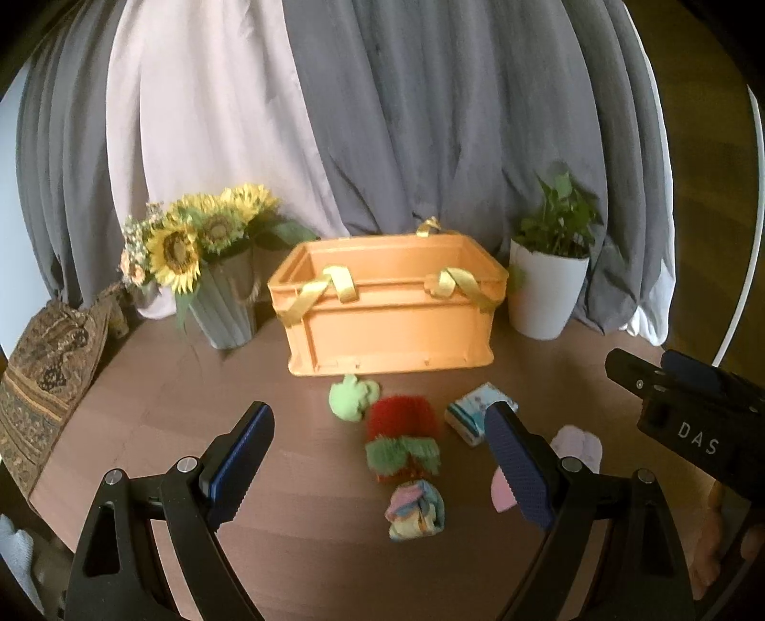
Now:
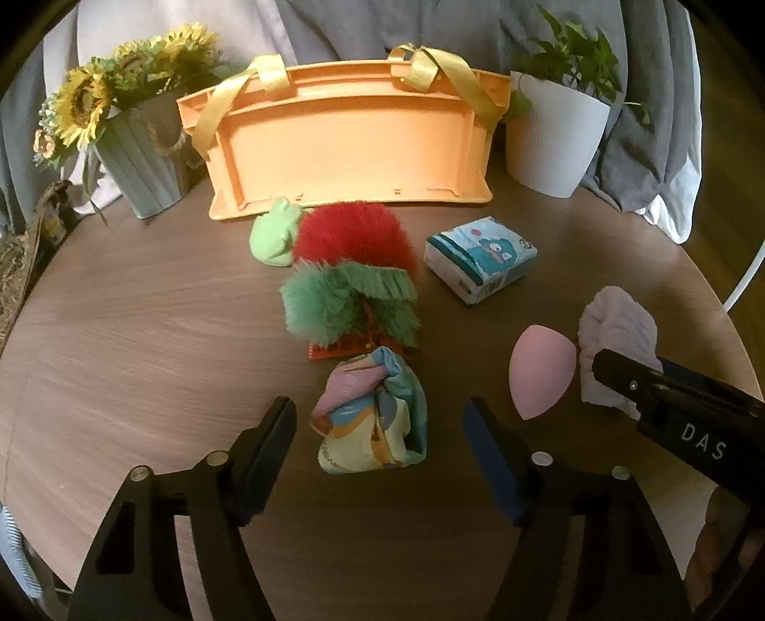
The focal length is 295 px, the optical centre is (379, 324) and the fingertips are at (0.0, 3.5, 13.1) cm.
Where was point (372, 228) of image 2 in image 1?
[417, 416]
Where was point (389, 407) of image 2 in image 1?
[426, 507]
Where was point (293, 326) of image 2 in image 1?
[372, 467]
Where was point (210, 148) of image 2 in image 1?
[293, 323]
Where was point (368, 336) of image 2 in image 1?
[412, 469]
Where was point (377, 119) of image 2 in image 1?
[413, 316]
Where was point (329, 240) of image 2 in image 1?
[394, 423]
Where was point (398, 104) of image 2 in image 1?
[428, 306]
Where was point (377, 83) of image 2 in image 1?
[414, 292]
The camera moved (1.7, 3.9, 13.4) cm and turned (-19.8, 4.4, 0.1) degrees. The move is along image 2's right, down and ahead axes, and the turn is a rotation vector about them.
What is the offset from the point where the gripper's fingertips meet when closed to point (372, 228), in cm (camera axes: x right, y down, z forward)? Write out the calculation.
Same point in image 1: (417, 416)
Lens distortion: too large to triangulate
Depth ≈ 14.8 cm
Right of the camera ≈ -0.3 cm
Down from the camera ≈ -5.1 cm
From the fingertips = (right, down, depth) - fingertips = (-0.3, -5.1, 14.8) - (0.0, 3.5, 13.1) = (-0.3, -8.6, 1.7) cm
Is that point where the fingertips would close? no
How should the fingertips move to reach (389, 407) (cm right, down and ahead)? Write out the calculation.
Same point in image 1: (426, 507)
Lens distortion: too large to triangulate
Depth ≈ 10.9 cm
Right of the camera = (x - centre x) × depth / focal length = (389 - 379) × 10.9 / 295 = 0.4 cm
Down from the camera = (y - centre y) × depth / focal length = (407 - 324) × 10.9 / 295 = 3.1 cm
From the fingertips = (right, down, depth) - fingertips = (0.4, 3.1, 10.9) - (0.0, 3.5, 13.1) = (0.4, -0.4, -2.2) cm
Is that point where the fingertips would close? yes
